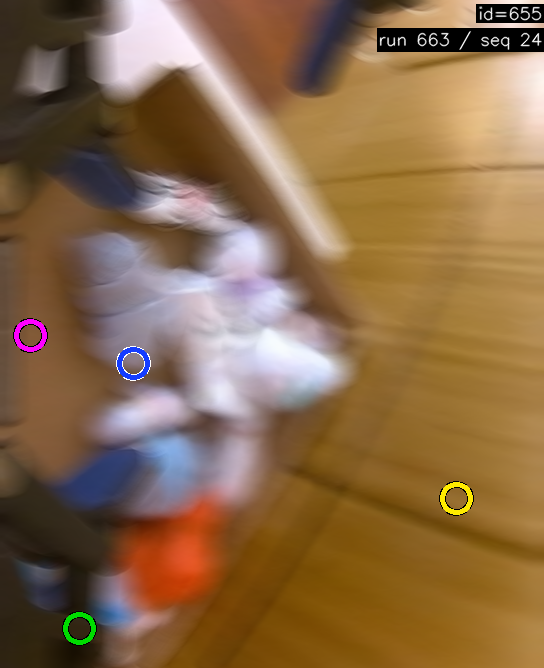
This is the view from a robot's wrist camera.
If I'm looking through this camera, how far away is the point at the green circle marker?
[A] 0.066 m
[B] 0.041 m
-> A
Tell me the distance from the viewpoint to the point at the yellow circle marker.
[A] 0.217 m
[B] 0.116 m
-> A
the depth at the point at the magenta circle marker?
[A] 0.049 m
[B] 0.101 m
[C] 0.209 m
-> C
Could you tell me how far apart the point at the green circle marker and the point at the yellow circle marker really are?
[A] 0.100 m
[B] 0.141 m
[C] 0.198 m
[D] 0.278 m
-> C
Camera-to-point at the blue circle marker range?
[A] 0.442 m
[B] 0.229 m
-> B
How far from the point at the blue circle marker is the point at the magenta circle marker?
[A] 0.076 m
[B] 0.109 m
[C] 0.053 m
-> C
